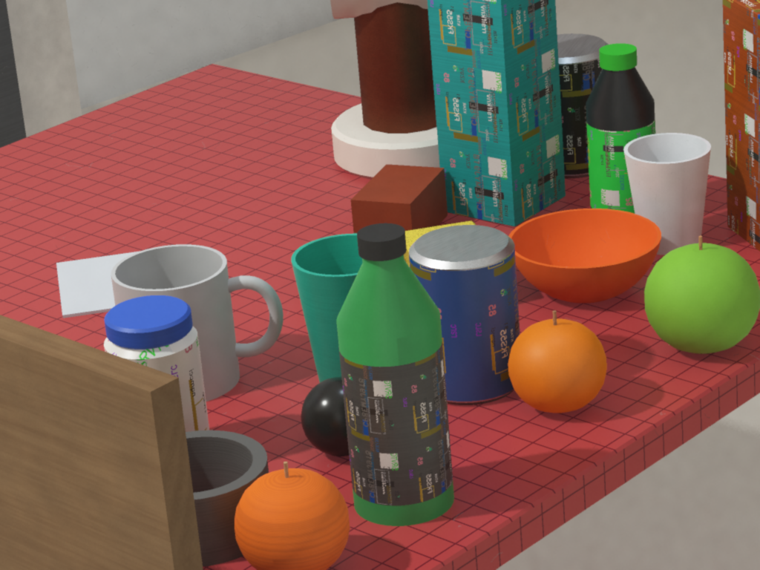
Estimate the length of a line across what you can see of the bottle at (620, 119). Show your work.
Actual span ≈ 13.5 cm
Edges: (617, 44), (624, 211)
Span in the image = √((624 − 617)² + (211 − 44)²) = 167 px
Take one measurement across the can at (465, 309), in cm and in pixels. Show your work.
Actual span ≈ 12.7 cm
Edges: (460, 225), (471, 405)
Span in the image = √((471 − 460)² + (405 − 225)²) = 180 px
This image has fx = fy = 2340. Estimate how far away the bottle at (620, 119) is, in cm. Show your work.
Depth = focal length × actual span ÷ span in the image = 2340 × 13.5 ÷ 167 = 189.2 cm
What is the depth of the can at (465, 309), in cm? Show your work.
Depth = focal length × actual span ÷ span in the image = 2340 × 12.7 ÷ 180 = 165.1 cm
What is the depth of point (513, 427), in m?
1.611
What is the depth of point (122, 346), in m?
1.548
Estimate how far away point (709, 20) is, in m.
4.544
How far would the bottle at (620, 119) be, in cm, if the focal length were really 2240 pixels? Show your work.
Depth = focal length × actual span ÷ span in the image = 2240 × 13.5 ÷ 167 = 181.1 cm
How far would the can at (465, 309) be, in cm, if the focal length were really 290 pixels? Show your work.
Depth = focal length × actual span ÷ span in the image = 290 × 12.7 ÷ 180 = 20.5 cm
